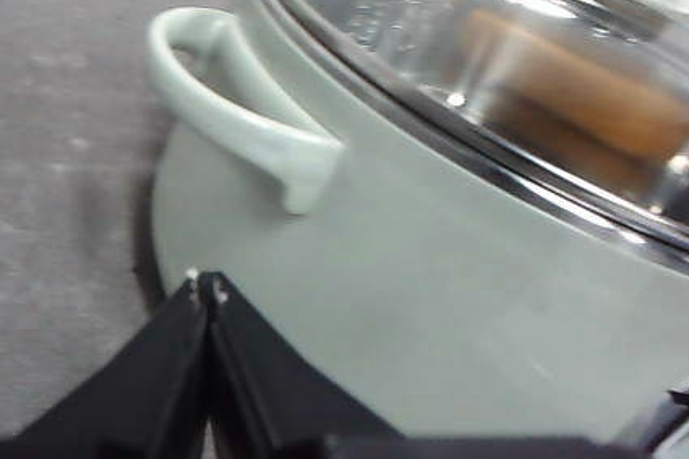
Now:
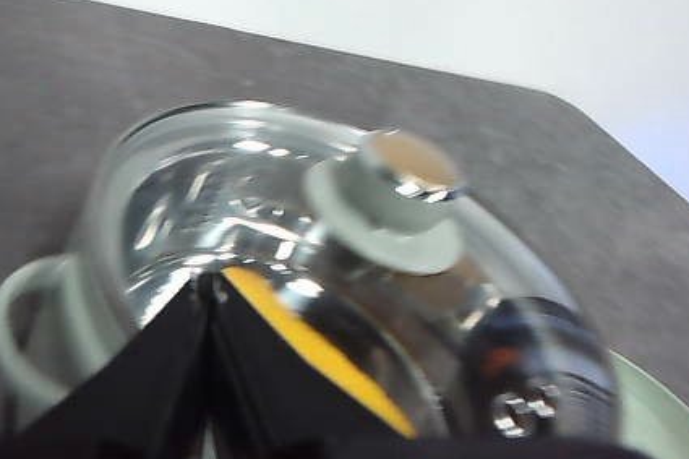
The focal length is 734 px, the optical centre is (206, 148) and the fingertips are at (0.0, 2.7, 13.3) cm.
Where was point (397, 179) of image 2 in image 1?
out of view
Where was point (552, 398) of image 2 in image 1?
out of view
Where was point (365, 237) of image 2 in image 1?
out of view
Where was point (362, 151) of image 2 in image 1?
out of view
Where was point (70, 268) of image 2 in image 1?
[232, 25]
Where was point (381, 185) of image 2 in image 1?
out of view
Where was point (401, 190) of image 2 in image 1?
out of view
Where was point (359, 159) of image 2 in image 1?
out of view
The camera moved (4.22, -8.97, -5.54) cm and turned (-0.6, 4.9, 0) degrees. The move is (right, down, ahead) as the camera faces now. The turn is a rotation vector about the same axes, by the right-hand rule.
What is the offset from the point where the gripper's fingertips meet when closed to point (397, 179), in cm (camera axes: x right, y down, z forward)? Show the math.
Same point in image 1: out of view, so can't triangulate
Depth by eye ≈ 28.1 cm
Right of the camera = (x − centre x) × depth ÷ focal length = (397 − 206) × 28.1 ÷ 734 = 7.3 cm
Down from the camera = (y − centre y) × depth ÷ focal length = (179 − 148) × 28.1 ÷ 734 = 1.2 cm
Offset = (right, down, depth) − fingertips = (7.3, 1.2, 28.1) − (0.0, 2.7, 13.3) = (7.3, -1.5, 14.8) cm
Would closing now pinch that exact spot? no
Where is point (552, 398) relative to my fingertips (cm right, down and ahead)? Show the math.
Same point in image 1: out of view, so can't triangulate
Depth by eye ≈ 32.6 cm
Right of the camera ≈ 15.2 cm
Down from the camera ≈ 11.0 cm
Offset = (right, down, depth) − fingertips = (15.2, 11.0, 32.6) − (0.0, 2.7, 13.3) = (15.2, 8.3, 19.3) cm
Would closing now pinch that exact spot? no
